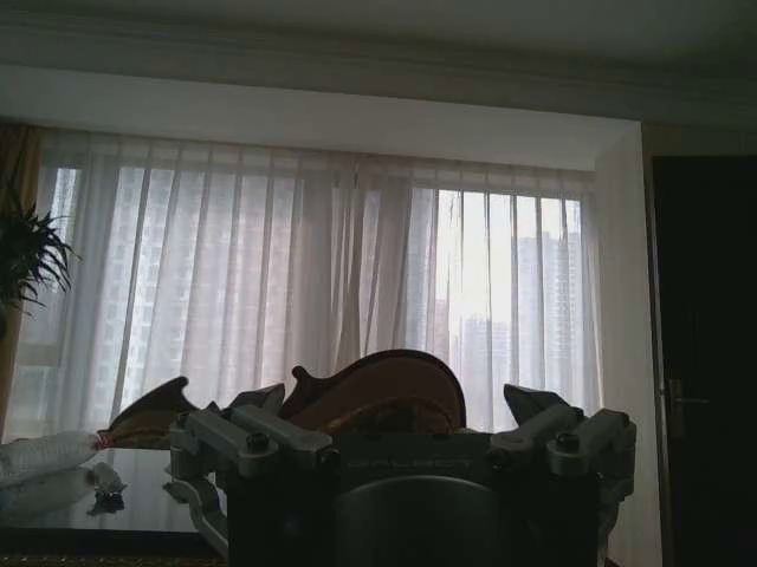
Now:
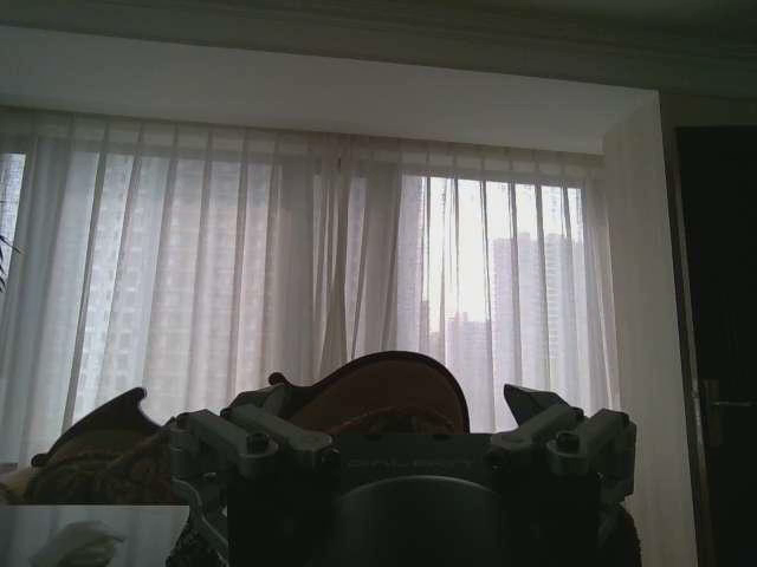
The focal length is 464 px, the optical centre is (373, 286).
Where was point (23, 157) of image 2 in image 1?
[79, 172]
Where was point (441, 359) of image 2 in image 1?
[445, 357]
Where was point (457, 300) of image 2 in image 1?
[461, 304]
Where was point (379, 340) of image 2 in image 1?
[389, 339]
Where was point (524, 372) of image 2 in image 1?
[521, 370]
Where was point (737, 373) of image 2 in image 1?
[698, 375]
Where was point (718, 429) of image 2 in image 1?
[679, 422]
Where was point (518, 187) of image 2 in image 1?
[520, 200]
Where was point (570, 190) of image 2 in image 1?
[569, 203]
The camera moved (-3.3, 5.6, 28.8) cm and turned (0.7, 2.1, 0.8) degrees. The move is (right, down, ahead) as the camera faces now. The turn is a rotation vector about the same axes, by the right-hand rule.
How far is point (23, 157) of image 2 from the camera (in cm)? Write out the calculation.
In image 1: (79, 172)
Lens distortion: small
Corrected for the turn = (79, 172) rotated by (-0.7, -2.1, -0.8) degrees = (54, 180)
Shift in x = 54 - 23 = 31 px
Pixels from centre = 54 - 373 = -319 px
Depth = (focal length * move right - pixels from centre * move ahead) / shift = (464 * (-3.3) - (-319) * 28.8) / 31 = (-1531.2 - (-9187.2)) / 31 = 7656 / 31 = 247.0 cm
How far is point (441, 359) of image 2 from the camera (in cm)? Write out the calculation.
In image 1: (445, 357)
Lens distortion: small
Corrected for the turn = (445, 357) rotated by (-0.7, -2.1, -0.8) degrees = (429, 362)
Shift in x = 429 - 441 = -12 px
Pixels from centre = 429 - 373 = 56 px
Depth = (focal length * move right - pixels from centre * move ahead) / shift = (464 * (-3.3) - 56 * 28.8) / (-12) = (-1531.2 - 1612.8) / (-12) = -3144 / (-12) = 262.0 cm
